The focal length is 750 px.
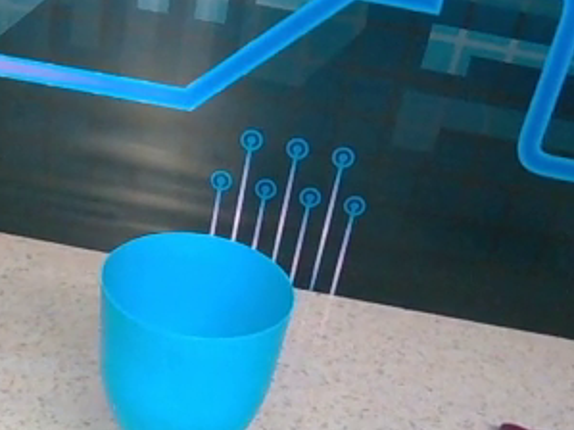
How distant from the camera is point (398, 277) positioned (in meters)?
0.642

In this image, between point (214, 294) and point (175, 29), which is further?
point (175, 29)

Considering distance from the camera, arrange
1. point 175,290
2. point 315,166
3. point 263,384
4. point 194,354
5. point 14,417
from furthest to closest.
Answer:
point 315,166
point 14,417
point 175,290
point 263,384
point 194,354

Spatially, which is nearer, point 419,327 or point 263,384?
point 263,384

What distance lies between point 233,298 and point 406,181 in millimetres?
288

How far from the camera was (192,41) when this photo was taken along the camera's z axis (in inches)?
22.22

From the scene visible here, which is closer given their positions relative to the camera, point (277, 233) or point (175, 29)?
point (175, 29)

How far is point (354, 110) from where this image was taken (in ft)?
1.912

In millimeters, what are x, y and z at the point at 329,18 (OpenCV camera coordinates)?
(30, -144, 554)

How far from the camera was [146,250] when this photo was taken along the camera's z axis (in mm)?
344

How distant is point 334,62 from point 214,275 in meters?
0.267

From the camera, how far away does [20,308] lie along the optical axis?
0.549m

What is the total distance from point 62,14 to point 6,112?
9.6 cm

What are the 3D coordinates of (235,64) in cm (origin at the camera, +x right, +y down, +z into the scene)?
(-4.0, -11.4, 57.0)

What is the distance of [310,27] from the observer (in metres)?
0.557

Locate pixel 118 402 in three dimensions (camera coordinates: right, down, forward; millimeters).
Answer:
(-73, 81, 317)

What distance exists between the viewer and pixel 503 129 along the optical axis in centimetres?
58.6

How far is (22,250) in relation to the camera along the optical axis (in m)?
0.619

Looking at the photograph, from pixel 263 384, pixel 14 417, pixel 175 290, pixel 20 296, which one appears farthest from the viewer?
pixel 20 296

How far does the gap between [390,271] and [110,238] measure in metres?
0.242

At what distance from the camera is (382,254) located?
2.080ft

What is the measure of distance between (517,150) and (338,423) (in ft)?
0.832

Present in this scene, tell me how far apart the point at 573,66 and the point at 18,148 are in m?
0.438
